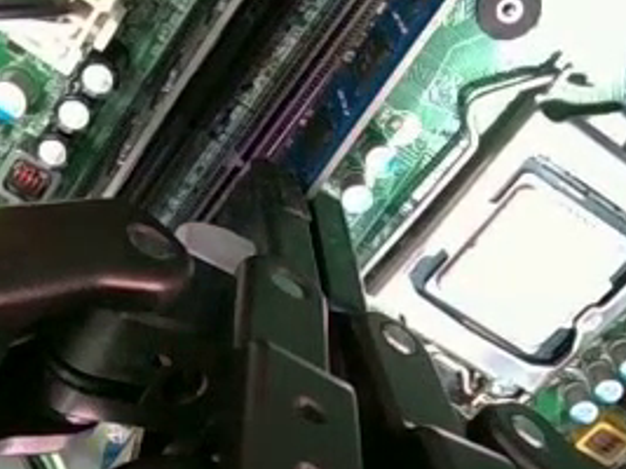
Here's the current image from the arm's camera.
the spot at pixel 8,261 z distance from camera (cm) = 10
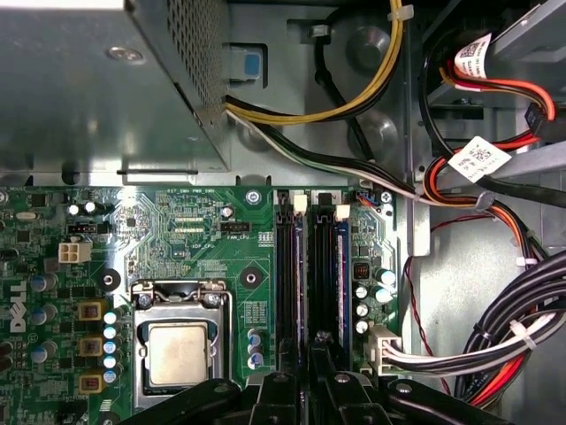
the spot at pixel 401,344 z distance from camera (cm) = 17
